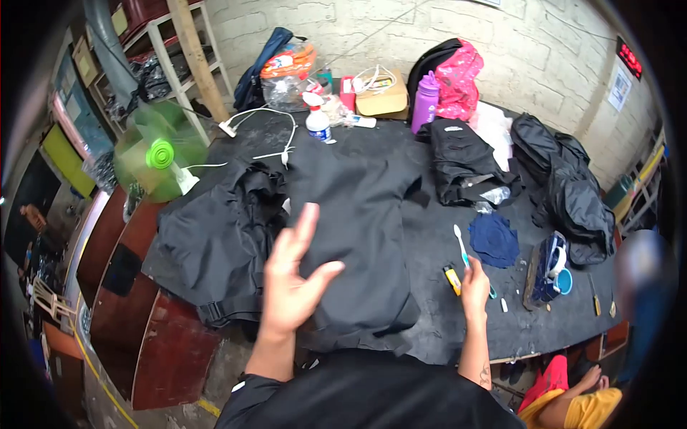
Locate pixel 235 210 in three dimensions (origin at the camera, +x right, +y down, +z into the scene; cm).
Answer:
(-19.3, -0.5, 37.9)

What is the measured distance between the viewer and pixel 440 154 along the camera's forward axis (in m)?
0.588

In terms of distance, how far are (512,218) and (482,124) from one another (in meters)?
0.390

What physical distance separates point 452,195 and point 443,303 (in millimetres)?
303

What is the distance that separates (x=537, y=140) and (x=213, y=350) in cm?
191.2

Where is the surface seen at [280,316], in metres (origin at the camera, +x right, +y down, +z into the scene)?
(-0.065, 0.115, 0.219)

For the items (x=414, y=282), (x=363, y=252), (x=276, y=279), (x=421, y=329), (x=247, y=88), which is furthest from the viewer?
(x=247, y=88)

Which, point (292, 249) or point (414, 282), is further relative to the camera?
point (414, 282)

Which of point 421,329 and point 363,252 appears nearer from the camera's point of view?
point 363,252

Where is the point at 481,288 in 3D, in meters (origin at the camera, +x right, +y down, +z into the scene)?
(0.287, 0.152, 0.358)

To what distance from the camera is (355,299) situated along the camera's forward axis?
0.803 feet

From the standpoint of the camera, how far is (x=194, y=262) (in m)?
0.345

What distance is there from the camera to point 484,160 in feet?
1.710

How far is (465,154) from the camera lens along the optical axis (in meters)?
0.543

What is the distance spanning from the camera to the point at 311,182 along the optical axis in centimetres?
25.0

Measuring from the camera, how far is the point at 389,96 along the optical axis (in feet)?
2.439

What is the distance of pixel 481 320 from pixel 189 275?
1.859ft

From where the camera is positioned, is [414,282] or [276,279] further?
[414,282]

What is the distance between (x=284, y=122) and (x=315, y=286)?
0.797 m

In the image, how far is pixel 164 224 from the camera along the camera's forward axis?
33.3 cm

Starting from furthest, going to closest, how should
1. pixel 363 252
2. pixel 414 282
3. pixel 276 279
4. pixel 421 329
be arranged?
pixel 414 282
pixel 421 329
pixel 363 252
pixel 276 279

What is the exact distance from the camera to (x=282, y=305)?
0.217 m

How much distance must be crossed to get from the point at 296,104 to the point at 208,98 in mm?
504
